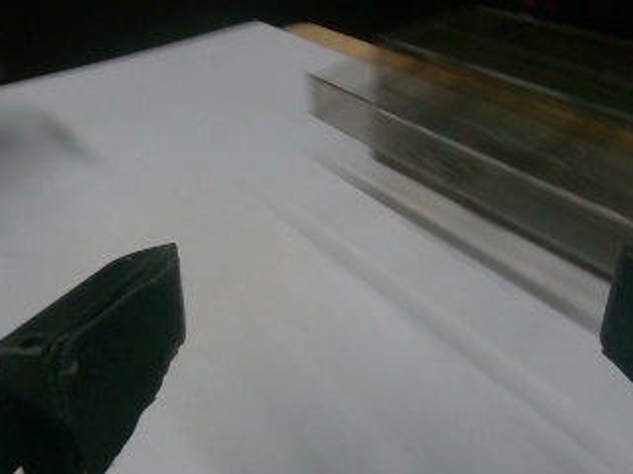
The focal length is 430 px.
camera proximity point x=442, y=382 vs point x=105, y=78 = point x=442, y=382
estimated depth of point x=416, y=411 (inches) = 8.4
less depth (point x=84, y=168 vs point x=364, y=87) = point x=364, y=87
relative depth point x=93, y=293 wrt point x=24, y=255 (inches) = -9.5
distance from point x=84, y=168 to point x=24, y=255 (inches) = 4.2
